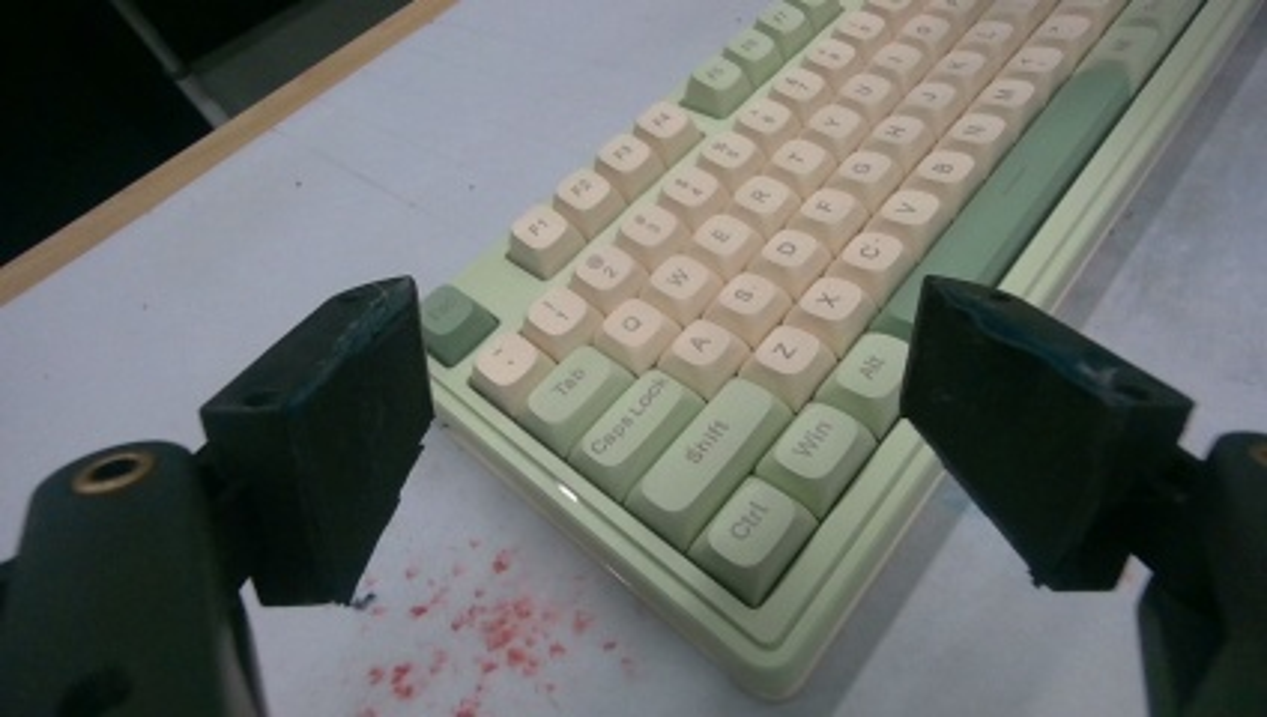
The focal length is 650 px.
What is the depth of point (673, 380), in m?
0.16
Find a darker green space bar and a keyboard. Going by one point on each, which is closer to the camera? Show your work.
Darker green space bar: at (975, 252), depth ~ 16.2 cm
Keyboard: at (903, 141), depth ~ 18.9 cm
Comparison: 16.2 < 18.9
Answer: darker green space bar
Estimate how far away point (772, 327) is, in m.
0.17
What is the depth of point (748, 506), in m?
0.14
